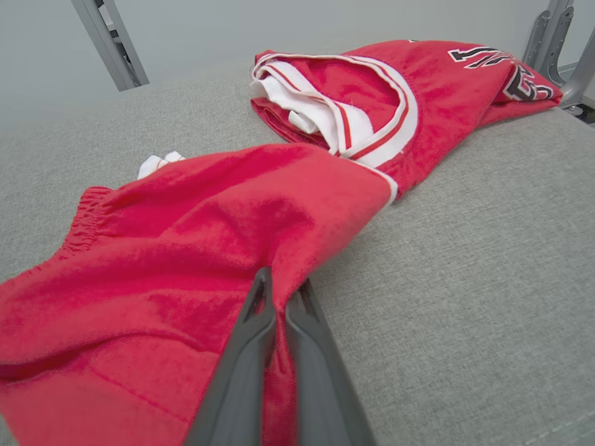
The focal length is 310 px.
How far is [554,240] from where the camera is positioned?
16.2 centimetres

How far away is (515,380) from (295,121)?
0.600 ft

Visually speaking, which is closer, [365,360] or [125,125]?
[365,360]

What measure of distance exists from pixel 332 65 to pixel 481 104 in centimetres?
10.5

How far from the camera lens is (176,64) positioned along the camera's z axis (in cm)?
64.7

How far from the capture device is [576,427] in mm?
109

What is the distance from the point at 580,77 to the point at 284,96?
0.851 metres

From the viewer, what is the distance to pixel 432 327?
5.60 inches

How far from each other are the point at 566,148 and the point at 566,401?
0.165m

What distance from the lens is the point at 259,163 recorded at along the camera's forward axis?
140mm

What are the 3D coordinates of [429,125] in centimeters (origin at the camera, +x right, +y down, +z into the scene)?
(8.2, -6.1, 20.4)

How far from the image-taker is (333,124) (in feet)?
0.647

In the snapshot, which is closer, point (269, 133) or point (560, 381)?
point (560, 381)

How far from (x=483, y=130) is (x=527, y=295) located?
0.440ft

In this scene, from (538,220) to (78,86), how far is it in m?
0.772

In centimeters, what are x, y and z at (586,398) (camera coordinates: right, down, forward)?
(10.9, 6.6, 11.4)

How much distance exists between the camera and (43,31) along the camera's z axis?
53.8 cm

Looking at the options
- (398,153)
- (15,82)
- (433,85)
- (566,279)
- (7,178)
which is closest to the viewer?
(566,279)

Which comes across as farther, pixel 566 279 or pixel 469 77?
pixel 469 77

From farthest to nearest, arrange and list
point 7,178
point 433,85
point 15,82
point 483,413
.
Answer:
point 15,82, point 7,178, point 433,85, point 483,413

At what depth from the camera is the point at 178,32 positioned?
0.613m

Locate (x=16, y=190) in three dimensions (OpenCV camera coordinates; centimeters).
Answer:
(-23.8, -2.8, 24.3)

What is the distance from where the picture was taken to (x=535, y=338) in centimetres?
13.1
